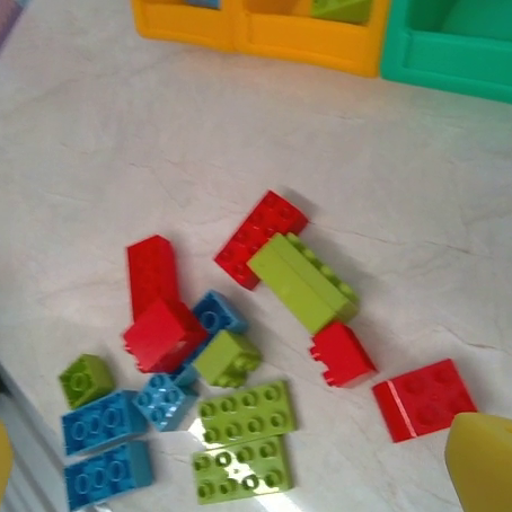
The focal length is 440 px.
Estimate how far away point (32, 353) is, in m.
0.409
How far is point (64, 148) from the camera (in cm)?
46.6
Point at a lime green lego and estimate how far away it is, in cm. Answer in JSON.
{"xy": [87, 380], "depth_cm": 34.0}
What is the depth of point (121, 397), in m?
0.327
